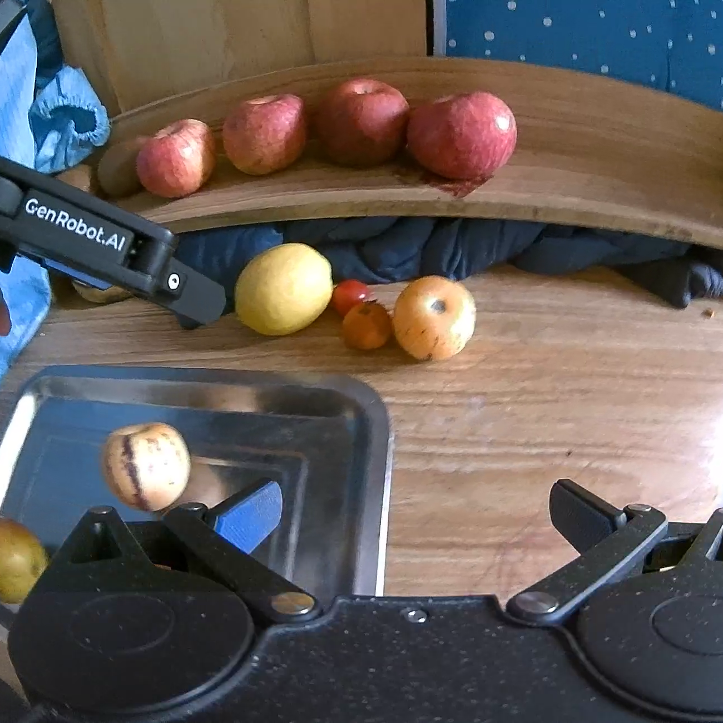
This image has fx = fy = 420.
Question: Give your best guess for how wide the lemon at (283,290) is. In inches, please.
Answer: 2.4 inches.

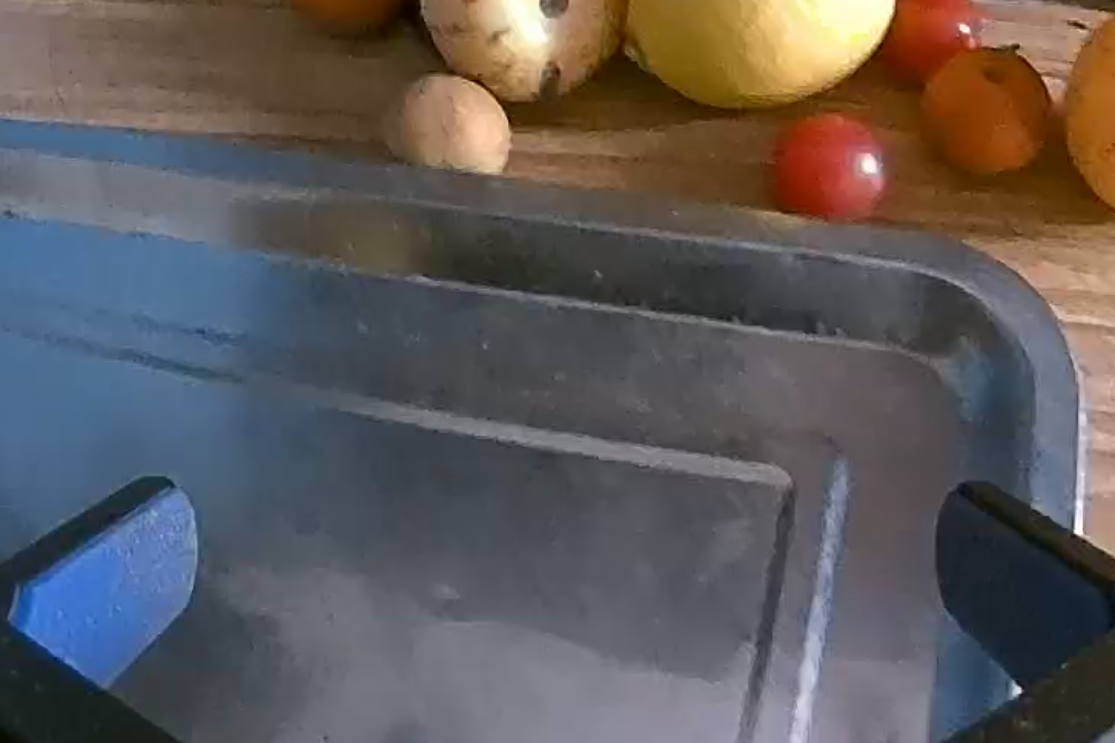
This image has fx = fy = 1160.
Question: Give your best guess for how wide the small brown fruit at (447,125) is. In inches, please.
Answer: 1.2 inches.

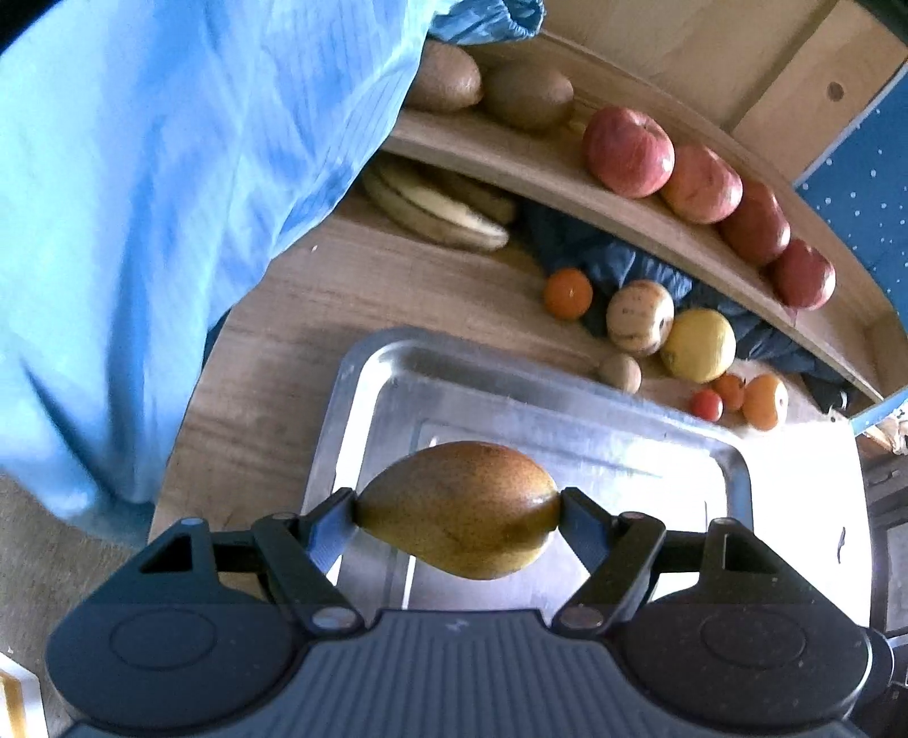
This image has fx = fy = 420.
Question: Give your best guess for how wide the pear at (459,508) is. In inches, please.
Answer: 2.2 inches.

